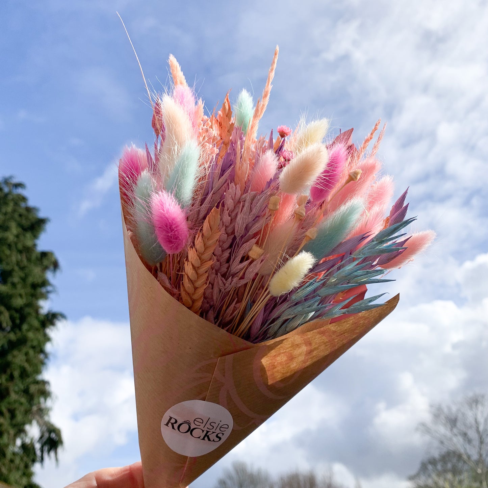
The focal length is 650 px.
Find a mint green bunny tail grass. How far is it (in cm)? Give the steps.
Pixel: (146, 221)
Endpoints: (140, 174), (151, 265)
Span in pixels = √((151 − 140)² + (265 − 174)²) = 92 px
Physical span ≈ 5.5 cm
Distance from the camera = focal length × physical span ÷ span in pixels = 650 × 5.5 ÷ 92 = 38.9 cm
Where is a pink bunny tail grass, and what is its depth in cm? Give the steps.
Pixel: (169, 222)
Endpoints: (160, 191), (177, 252)
Span in pixels = √((177 − 160)² + (252 − 191)²) = 63 px
Physical span ≈ 3.5 cm
Distance from the camera = focal length × physical span ÷ span in pixels = 650 × 3.5 ÷ 63 = 36.1 cm
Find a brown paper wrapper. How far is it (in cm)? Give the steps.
Pixel: (216, 370)
Endpoints: (136, 383), (395, 305)
Span in pixels = √((395 − 136)² + (383 − 305)²) = 270 px
Physical span ≈ 17.0 cm
Distance from the camera = focal length × physical span ÷ span in pixels = 650 × 17.0 ÷ 270 = 40.9 cm
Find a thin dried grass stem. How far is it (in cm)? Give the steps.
Pixel: (260, 108)
Endpoints: (244, 160), (277, 47)
Span in pixels = √((277 − 244)² + (160 − 47)²) = 118 px
Physical span ≈ 7.5 cm
Distance from the camera = focal length × physical span ÷ span in pixels = 650 × 7.5 ÷ 118 = 41.3 cm
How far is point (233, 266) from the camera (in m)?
0.376
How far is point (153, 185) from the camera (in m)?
0.384
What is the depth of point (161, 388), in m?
0.421
